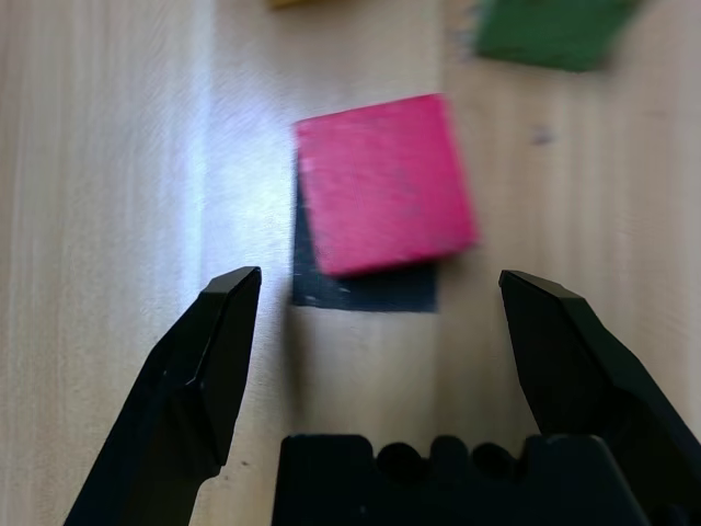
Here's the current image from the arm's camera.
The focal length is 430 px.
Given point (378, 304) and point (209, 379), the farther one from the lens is point (378, 304).
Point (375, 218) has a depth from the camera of 115 millimeters.
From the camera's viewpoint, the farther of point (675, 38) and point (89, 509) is point (675, 38).
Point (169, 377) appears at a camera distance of 83 millimeters.
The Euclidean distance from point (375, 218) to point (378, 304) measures 40 millimeters.
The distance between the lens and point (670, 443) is 68 millimeters.
